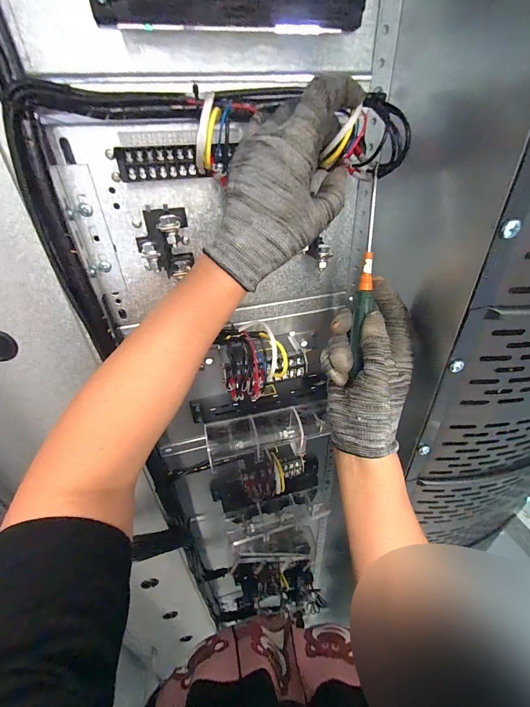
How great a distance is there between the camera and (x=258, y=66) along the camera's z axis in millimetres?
246

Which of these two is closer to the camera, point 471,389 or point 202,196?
point 471,389

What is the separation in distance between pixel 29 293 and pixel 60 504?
0.20 meters

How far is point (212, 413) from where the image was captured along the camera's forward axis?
39.2 centimetres

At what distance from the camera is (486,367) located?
23.6 centimetres

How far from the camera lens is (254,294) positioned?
35.5 centimetres

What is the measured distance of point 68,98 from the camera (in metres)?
0.21

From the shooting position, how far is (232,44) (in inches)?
9.35

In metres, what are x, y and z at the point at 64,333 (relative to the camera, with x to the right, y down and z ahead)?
(-0.210, -0.021, 0.319)

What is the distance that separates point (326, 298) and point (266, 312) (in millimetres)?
78

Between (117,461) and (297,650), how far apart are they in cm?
21.4

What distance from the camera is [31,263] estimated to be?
0.28 metres

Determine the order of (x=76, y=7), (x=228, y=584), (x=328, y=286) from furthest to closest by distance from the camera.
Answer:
(x=228, y=584)
(x=328, y=286)
(x=76, y=7)

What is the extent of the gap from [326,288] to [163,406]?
236 mm

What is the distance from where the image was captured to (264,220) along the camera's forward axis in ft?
0.74

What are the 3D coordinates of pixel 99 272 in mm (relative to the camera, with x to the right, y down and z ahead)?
(-159, -79, 294)

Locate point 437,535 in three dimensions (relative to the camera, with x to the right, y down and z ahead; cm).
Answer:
(22.3, 23.5, 39.0)

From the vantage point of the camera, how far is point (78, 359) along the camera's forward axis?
0.34 m

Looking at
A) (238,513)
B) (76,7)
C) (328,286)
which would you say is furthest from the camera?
(238,513)

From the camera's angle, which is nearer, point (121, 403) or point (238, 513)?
point (121, 403)

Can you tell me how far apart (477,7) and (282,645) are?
0.54 meters

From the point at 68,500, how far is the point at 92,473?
0.02 m

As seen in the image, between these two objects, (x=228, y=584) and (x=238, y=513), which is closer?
(x=238, y=513)
